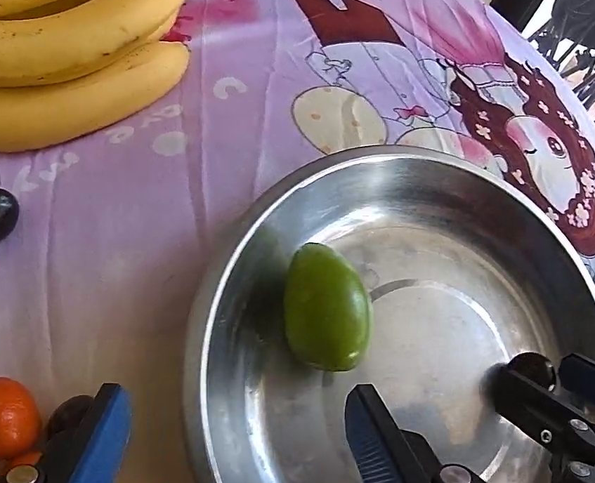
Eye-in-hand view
Is the gap between the camera and point column 104, row 281 smaller than 0.36 m? Answer yes or no. yes
Less than 0.2 m between the lens and point column 243, row 6? Answer yes or no. no
Quick sanity check: point column 164, row 222 more than 0.09 m out from the camera? Answer yes or no. yes
What's the camera depth reading for point column 317, row 269 in m? 0.17
which is nearer, point column 191, row 40 or point column 116, row 269 point column 116, row 269
